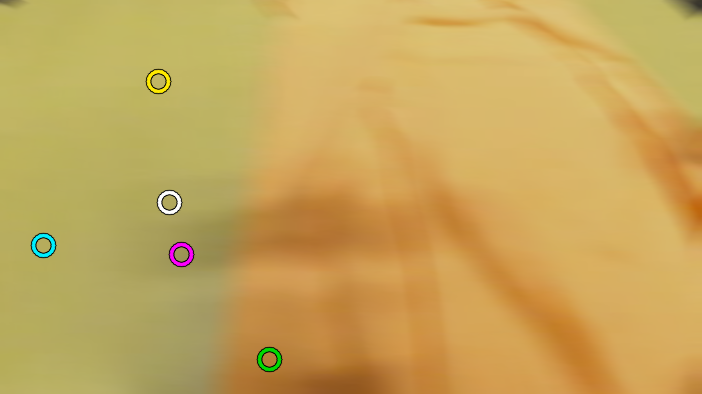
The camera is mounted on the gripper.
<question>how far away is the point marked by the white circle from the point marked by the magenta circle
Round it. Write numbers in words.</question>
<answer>Three centimetres.</answer>
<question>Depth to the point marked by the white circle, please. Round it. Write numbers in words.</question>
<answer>Sixteen centimetres.</answer>
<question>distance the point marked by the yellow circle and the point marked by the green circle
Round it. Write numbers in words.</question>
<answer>Seventeen centimetres.</answer>
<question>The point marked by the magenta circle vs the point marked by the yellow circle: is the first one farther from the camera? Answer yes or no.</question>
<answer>No.</answer>
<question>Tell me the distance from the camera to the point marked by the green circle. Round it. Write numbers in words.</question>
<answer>Thirteen centimetres.</answer>
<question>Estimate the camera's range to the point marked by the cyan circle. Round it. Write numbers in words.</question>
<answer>Fifteen centimetres.</answer>
